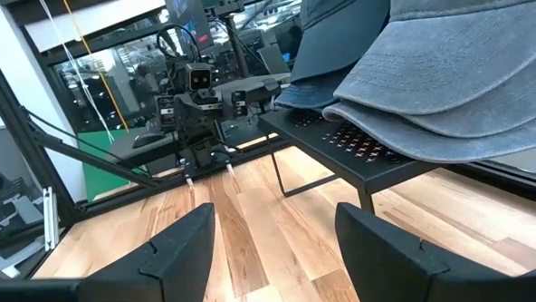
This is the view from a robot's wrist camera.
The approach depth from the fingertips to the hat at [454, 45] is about 4 inches.
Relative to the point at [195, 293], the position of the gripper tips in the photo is higher.
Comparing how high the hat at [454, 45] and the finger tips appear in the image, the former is higher.
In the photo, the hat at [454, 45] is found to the right of the gripper.
